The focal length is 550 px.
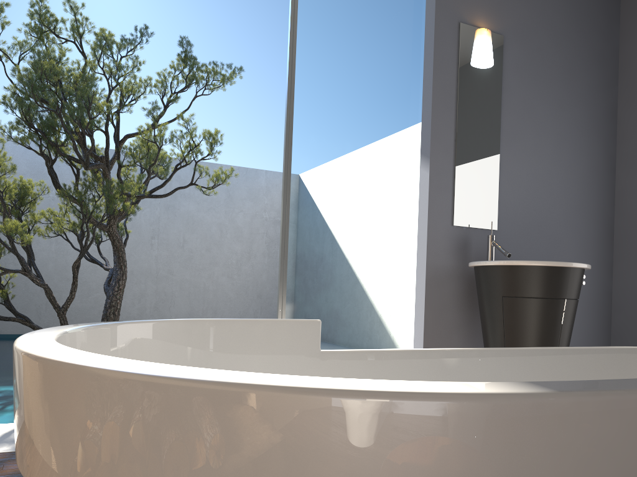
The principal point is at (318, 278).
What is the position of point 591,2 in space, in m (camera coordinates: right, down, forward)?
(1.95, -1.98, 3.94)

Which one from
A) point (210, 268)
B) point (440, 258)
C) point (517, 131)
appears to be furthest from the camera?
point (210, 268)

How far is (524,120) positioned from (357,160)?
1.26 metres

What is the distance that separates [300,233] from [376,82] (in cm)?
105

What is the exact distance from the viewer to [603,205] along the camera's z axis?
399 centimetres

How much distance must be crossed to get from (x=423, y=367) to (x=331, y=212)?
6.19 ft

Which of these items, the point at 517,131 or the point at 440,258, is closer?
the point at 440,258

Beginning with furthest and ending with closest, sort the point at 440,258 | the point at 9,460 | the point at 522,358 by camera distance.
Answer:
the point at 440,258 → the point at 9,460 → the point at 522,358

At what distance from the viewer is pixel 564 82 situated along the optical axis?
12.5 ft

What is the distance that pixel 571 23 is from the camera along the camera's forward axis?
3.85m

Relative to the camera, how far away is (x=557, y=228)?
379 centimetres

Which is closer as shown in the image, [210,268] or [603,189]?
[603,189]

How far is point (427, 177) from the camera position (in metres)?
3.34

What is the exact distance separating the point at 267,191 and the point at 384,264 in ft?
20.3

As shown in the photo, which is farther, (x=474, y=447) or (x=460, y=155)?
(x=460, y=155)

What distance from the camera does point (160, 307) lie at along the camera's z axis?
27.8 ft

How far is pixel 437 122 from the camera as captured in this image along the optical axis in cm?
336

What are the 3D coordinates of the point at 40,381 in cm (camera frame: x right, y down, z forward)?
(-26, 10, 52)

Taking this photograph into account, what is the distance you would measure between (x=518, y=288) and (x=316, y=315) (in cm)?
110

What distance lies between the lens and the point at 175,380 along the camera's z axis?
0.43m

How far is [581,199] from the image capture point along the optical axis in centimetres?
389

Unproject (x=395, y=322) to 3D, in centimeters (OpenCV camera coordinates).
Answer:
(47, 27, 336)

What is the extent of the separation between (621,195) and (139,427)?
432 cm
